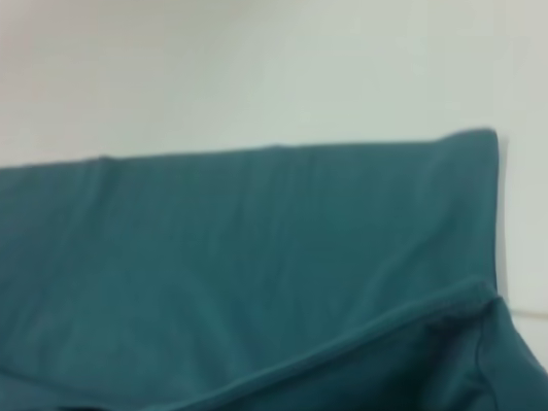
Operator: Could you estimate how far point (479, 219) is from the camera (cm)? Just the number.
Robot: 43.9
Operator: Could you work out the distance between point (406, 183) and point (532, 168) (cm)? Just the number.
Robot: 9.3
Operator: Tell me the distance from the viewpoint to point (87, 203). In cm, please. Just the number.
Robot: 56.7
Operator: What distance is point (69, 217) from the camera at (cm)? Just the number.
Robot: 55.9
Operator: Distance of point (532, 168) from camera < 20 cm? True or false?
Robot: False.
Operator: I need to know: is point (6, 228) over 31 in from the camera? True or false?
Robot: False.
